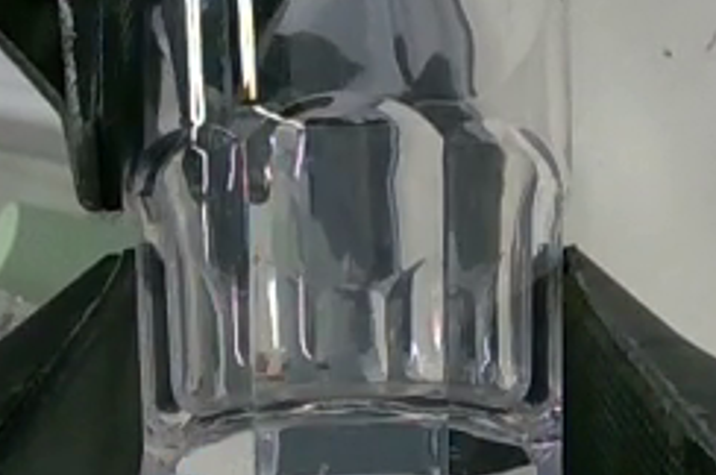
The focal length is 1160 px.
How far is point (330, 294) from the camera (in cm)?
11.8
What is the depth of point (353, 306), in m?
0.117
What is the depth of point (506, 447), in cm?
11.9
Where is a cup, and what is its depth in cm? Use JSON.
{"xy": [347, 51], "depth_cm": 12.9}
